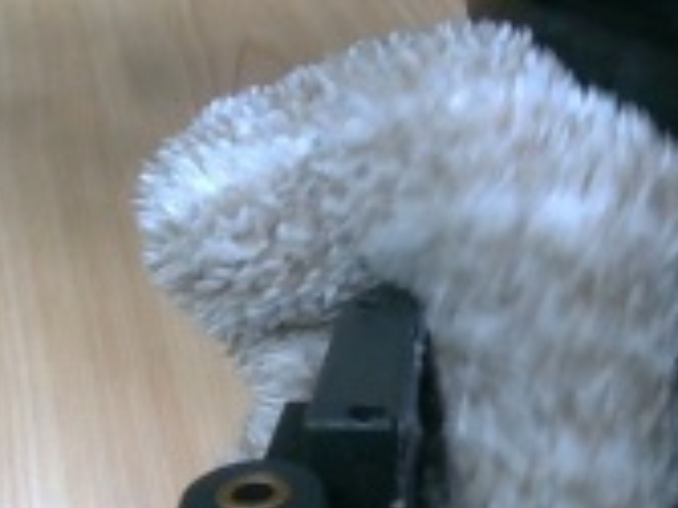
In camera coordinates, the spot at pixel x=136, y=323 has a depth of 0.200 metres.
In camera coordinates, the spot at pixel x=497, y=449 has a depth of 0.083 metres.
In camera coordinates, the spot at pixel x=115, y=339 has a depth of 0.198 metres.
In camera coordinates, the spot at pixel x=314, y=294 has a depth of 0.099 metres.
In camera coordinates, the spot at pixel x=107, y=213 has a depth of 0.225 metres.
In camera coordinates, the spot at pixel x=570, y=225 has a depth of 0.085 metres.
